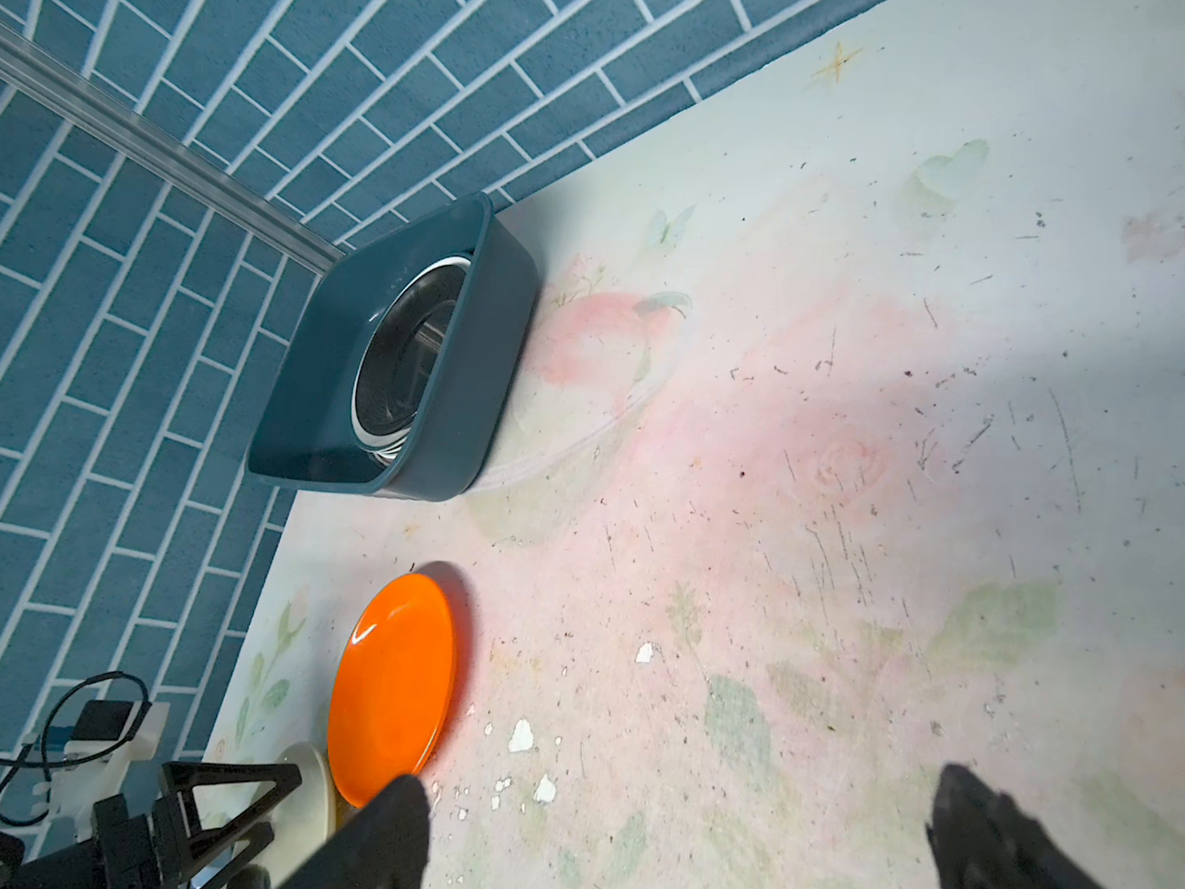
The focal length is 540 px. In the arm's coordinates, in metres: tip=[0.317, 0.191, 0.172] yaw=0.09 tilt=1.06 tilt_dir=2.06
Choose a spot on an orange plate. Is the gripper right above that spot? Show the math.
Orange plate: pixel (392, 694)
Going straight down, the gripper lands at: (901, 786)
Offset right in the picture ≈ -0.357 m
Offset up in the picture ≈ 0.057 m
Picture right, in the arm's axes = (cos(yaw), sin(yaw)) = (cos(0.09), sin(0.09)) = (0.996, 0.090)
Picture up, in the arm's axes = (-sin(yaw), cos(yaw)) = (-0.090, 0.996)
Move = offset right × picture right + offset up × picture up = -0.357 × (0.996, 0.090) + 0.057 × (-0.090, 0.996) = (-0.361, 0.025) m
Target = tip + move = (0.317, 0.191) + (-0.361, 0.025) = (-0.044, 0.216) m
Length of the move = √((-0.361)² + 0.025²) = 0.362 m
Lined up (within 0.02 m)? 0.362 ≥ 0.02, so no
